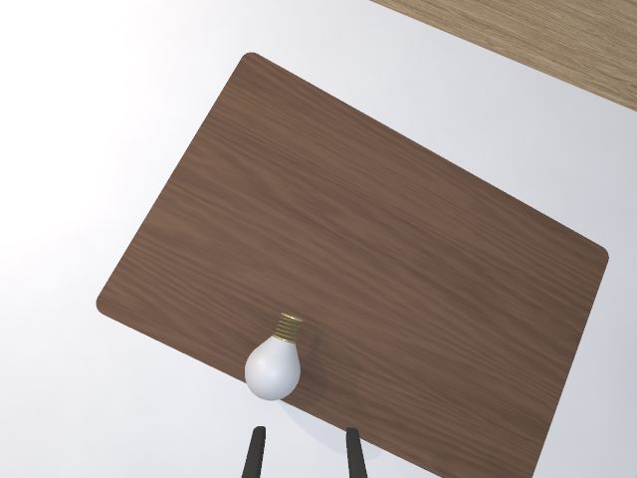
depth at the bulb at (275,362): 9.8 inches
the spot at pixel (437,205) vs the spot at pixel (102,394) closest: the spot at pixel (102,394)
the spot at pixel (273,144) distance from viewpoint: 11.9 inches
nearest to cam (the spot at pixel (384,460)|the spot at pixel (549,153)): the spot at pixel (384,460)
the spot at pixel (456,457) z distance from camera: 11.6 inches
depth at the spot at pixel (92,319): 10.6 inches
